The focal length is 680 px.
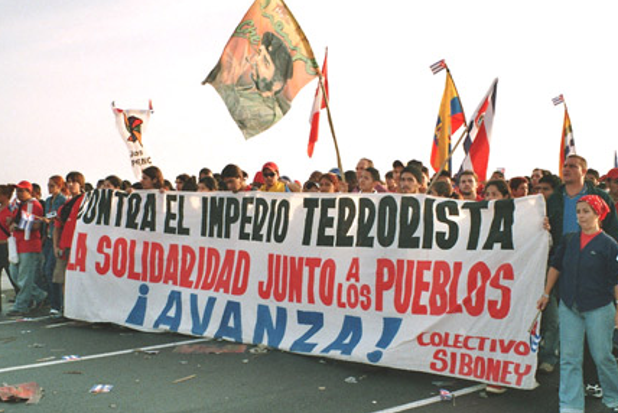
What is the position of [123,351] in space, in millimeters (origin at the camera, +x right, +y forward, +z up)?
(-2342, 8676, -1834)

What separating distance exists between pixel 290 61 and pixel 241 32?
82cm

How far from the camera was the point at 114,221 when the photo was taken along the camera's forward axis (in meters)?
10.6

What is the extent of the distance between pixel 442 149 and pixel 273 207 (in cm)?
364

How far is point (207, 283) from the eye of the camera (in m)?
9.33

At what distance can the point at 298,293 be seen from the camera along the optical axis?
27.5 feet

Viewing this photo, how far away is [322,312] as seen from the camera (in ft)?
26.5

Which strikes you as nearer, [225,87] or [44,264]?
[225,87]

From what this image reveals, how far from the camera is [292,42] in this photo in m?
9.27

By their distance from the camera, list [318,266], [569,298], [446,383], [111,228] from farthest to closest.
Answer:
1. [111,228]
2. [318,266]
3. [446,383]
4. [569,298]

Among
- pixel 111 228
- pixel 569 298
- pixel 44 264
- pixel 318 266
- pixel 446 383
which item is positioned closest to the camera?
pixel 569 298

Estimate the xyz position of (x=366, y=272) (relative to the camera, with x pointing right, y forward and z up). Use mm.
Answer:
(654, 7829, -753)

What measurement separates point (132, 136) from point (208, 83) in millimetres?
3091

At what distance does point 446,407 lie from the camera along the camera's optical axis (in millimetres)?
6150

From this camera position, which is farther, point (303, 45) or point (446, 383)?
point (303, 45)

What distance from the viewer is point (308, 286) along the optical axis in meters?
8.29

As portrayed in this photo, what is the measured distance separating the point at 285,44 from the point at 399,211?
304cm

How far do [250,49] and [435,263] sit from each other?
409 centimetres

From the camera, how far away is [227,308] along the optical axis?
9.02m

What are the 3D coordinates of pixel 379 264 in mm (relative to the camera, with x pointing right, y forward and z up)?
(795, 7741, -663)

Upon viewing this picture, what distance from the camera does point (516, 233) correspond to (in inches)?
266

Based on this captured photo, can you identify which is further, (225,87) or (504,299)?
(225,87)

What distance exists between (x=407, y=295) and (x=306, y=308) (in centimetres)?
140
